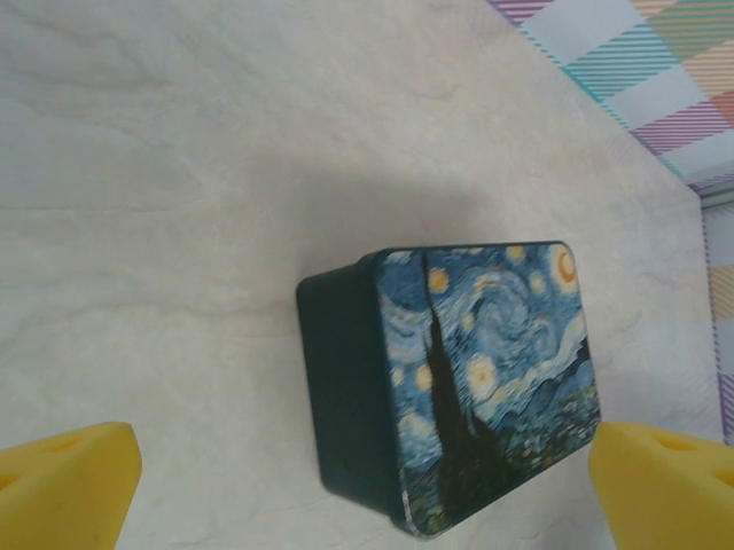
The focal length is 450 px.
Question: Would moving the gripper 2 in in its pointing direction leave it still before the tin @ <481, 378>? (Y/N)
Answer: Y

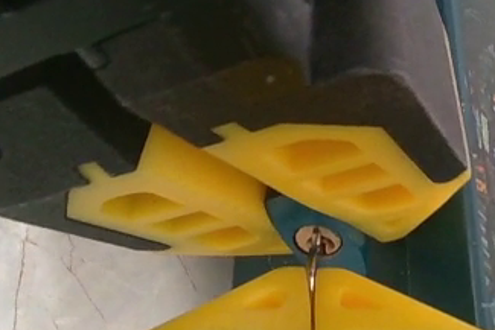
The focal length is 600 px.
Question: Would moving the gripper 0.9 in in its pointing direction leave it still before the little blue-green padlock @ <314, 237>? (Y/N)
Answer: N

